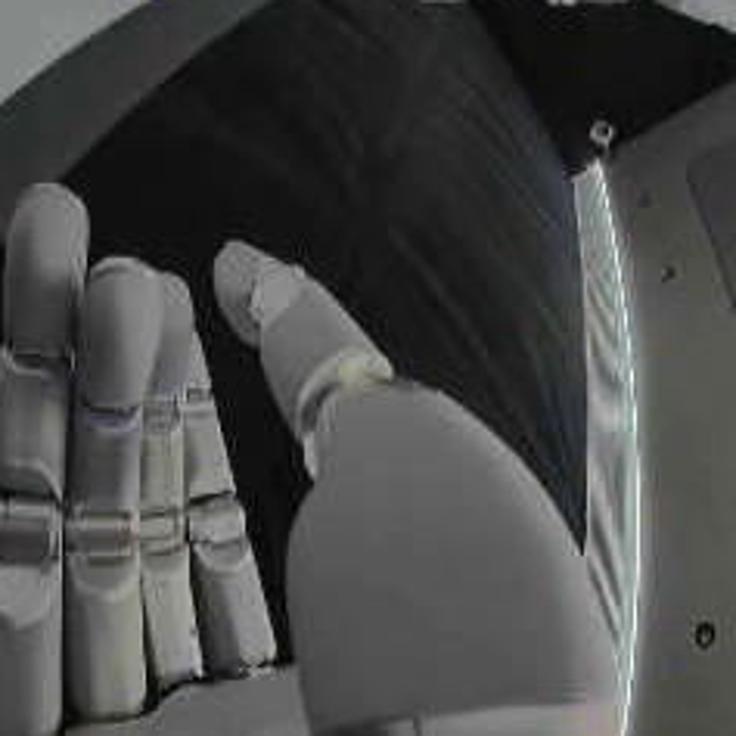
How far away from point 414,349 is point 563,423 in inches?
35.02

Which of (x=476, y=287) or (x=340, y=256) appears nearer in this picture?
(x=340, y=256)

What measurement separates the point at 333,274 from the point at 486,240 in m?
0.772

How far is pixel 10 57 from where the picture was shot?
0.441 ft

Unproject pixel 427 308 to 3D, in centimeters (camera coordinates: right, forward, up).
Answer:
(16.1, 113.7, 12.8)

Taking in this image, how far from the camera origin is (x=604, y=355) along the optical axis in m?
1.964

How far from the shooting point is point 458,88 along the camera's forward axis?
171.3 cm

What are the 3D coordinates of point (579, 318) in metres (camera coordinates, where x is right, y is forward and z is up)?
(1.081, 2.037, 0.218)

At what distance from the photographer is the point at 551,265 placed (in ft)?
6.234

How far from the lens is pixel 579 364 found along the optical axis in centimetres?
187.4

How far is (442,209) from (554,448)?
0.794 m

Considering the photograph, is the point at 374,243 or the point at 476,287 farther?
the point at 476,287

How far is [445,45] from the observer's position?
1783 millimetres

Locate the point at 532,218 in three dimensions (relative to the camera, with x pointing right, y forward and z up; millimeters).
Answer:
(776, 1878, 557)

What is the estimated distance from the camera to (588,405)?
1869 mm

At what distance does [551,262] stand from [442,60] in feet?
2.854

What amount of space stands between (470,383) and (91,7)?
113.1 cm

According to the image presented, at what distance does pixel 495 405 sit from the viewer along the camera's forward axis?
1262 millimetres

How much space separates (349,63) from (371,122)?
0.197 meters

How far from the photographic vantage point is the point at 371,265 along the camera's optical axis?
3.374 ft
